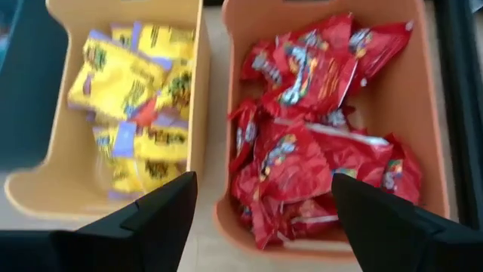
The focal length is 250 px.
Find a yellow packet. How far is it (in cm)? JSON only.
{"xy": [119, 79], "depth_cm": 22.4}
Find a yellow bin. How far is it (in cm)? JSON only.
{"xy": [54, 191], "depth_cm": 20.2}
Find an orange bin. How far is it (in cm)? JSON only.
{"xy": [395, 103], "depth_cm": 19.1}
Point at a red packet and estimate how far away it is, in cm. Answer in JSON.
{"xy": [403, 176], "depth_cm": 15.4}
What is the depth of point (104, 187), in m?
0.24
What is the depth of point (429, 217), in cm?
6.7
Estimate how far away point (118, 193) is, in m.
0.23
